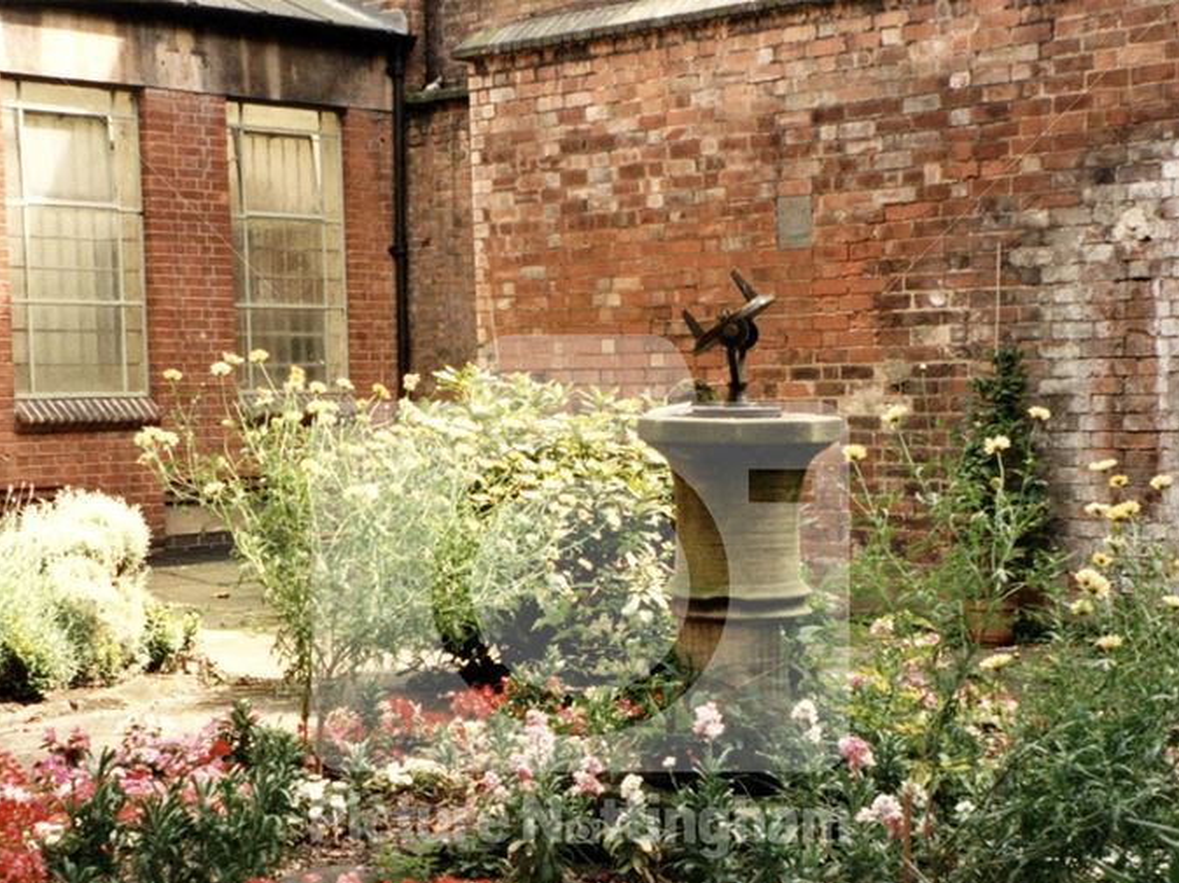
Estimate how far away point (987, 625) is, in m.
4.389
